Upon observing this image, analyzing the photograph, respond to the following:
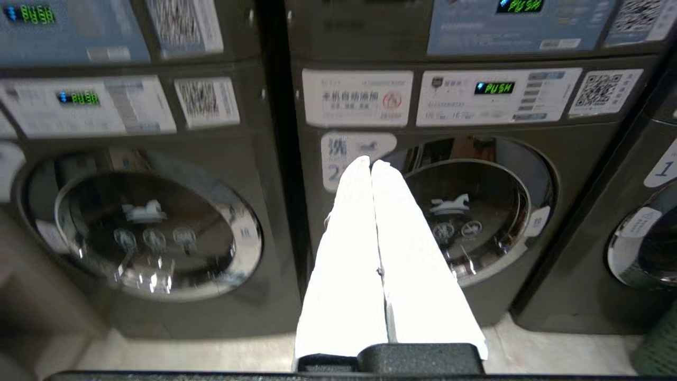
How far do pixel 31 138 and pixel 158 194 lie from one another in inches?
9.63

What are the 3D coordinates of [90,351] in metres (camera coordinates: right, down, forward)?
(-0.875, 0.556, 1.203)

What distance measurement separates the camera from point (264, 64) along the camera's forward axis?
0.621 meters

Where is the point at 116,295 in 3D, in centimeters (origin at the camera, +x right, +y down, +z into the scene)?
(-65.8, 30.1, 101.2)

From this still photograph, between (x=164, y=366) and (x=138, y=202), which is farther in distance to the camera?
(x=164, y=366)

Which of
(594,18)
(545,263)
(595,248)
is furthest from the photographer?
(545,263)

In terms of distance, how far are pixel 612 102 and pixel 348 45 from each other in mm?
518

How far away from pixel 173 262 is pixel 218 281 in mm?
132

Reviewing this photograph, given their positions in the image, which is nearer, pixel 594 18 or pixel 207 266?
pixel 594 18

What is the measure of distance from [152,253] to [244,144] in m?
0.444

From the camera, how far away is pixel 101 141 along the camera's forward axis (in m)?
0.662

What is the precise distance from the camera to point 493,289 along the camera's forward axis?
1059 mm

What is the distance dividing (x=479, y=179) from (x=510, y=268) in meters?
0.368

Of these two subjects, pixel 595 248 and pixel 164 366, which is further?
pixel 164 366

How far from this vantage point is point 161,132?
25.86 inches

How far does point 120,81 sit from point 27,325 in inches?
42.37

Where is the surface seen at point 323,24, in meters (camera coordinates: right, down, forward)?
(-0.025, -0.265, 0.539)

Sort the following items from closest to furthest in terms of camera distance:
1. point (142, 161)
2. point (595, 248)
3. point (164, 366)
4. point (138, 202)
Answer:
point (142, 161), point (138, 202), point (595, 248), point (164, 366)

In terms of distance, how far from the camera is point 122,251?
898mm

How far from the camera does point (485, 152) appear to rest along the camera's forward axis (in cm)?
71.8

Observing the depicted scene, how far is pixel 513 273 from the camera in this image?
1011 mm

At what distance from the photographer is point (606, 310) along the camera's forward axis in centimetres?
110.7

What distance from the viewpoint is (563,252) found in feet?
3.184
